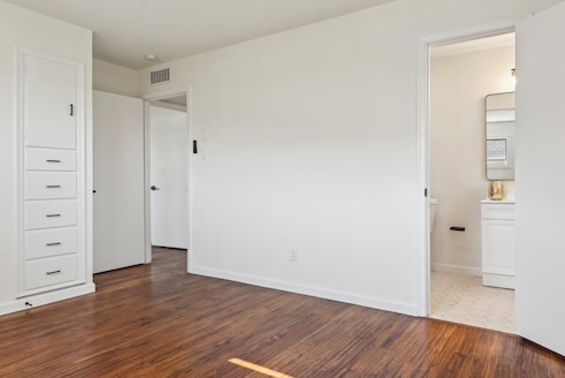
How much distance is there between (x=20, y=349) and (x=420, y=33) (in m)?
3.59

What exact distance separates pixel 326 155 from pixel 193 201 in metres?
1.79

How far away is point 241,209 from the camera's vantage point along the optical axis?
411cm

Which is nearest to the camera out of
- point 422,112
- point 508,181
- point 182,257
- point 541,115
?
point 541,115

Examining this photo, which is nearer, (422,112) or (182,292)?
(422,112)

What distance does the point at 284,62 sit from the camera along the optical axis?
3.75 m

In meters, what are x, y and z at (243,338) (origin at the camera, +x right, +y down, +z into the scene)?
(-0.26, 1.01, 2.65)

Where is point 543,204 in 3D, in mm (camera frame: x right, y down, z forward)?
(1634, 95, 2400)

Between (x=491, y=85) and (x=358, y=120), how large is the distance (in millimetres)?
2044

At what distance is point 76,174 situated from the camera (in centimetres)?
366

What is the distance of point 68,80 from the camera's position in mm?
3553

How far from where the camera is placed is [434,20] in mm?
2929

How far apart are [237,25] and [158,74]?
5.48ft

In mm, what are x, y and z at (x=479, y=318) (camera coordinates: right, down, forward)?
(1526, 1000, 3006)

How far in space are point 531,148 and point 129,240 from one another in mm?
4301

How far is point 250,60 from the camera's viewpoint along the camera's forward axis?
3993 millimetres

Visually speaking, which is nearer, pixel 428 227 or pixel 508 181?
pixel 428 227

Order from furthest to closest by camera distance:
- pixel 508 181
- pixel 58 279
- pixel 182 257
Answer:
1. pixel 182 257
2. pixel 508 181
3. pixel 58 279

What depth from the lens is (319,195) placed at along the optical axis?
11.7 feet

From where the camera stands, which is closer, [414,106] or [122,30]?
[414,106]

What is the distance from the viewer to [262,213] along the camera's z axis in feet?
13.0

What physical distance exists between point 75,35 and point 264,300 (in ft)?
9.97

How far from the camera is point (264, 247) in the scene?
13.0 ft
